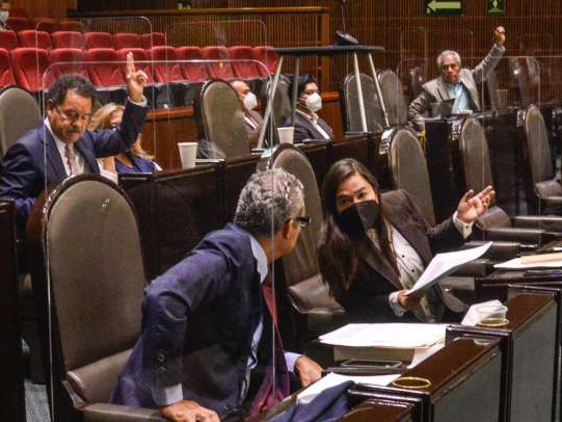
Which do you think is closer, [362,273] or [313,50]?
[313,50]

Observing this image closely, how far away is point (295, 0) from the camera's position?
40.3ft

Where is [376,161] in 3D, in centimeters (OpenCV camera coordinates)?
(34, -18, 378)

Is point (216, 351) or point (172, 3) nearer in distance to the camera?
point (216, 351)

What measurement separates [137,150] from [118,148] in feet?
0.24

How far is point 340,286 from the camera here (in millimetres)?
2811

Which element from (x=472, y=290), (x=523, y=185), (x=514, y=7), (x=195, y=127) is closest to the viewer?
(x=195, y=127)

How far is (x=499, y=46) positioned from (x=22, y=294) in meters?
5.64

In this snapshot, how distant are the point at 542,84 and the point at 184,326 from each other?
660 cm

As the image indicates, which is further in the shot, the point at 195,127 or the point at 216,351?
the point at 195,127

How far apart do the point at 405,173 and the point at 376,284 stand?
3.07 feet

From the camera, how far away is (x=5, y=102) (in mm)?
3481

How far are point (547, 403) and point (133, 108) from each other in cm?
102

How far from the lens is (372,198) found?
9.37ft

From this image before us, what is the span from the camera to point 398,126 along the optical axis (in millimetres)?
4057

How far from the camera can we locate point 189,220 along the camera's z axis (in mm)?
2375

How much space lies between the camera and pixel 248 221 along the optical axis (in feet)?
6.93

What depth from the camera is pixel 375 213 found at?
113 inches

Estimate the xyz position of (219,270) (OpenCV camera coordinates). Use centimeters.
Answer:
(-12, 11, 200)

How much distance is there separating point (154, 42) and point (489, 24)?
197 inches

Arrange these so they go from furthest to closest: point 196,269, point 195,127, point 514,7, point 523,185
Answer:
point 514,7
point 523,185
point 195,127
point 196,269

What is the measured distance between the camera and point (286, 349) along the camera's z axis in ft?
8.08

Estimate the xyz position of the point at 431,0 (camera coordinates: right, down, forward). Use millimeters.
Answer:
(1713, -2393, 11877)
